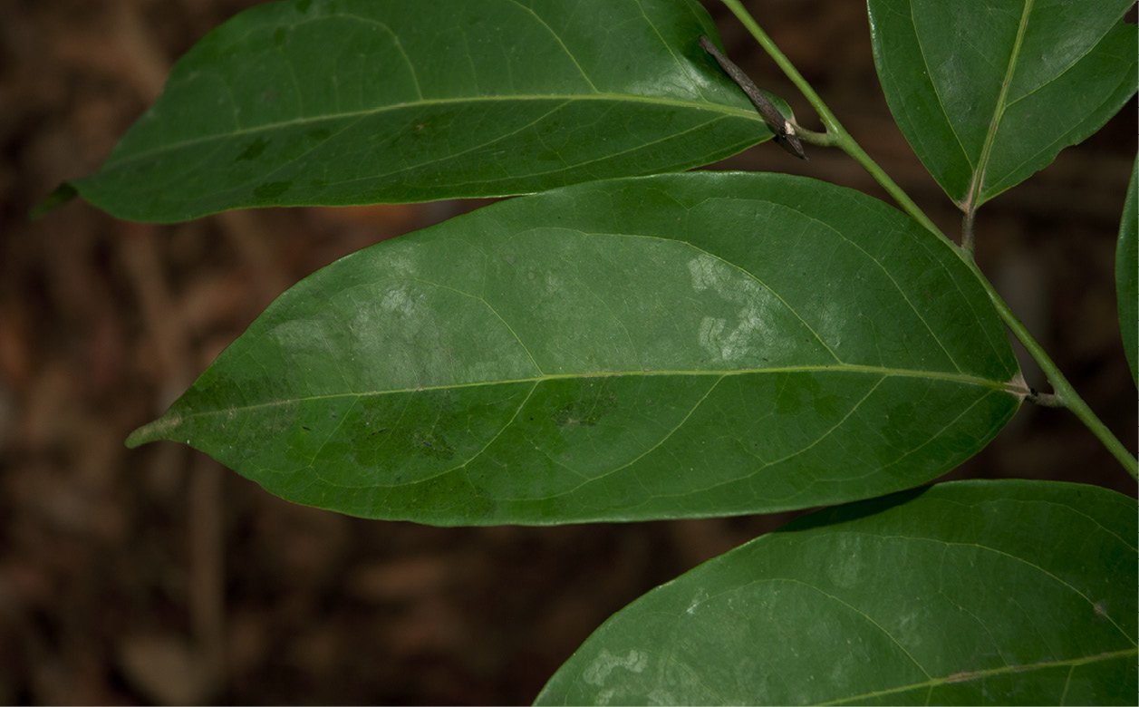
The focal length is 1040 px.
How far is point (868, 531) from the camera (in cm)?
13.3
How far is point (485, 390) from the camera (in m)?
0.130
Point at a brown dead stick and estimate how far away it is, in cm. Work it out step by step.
Pixel: (758, 102)
Endpoints: (703, 36), (807, 159)
Apparent span = sqrt((807 - 703)**2 + (159 - 36)**2) = 161 px
True span ~ 2.2 cm
Distance = focal length * true span / apparent span = 1040 * 2.2 / 161 = 14.2 cm
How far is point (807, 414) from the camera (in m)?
0.129
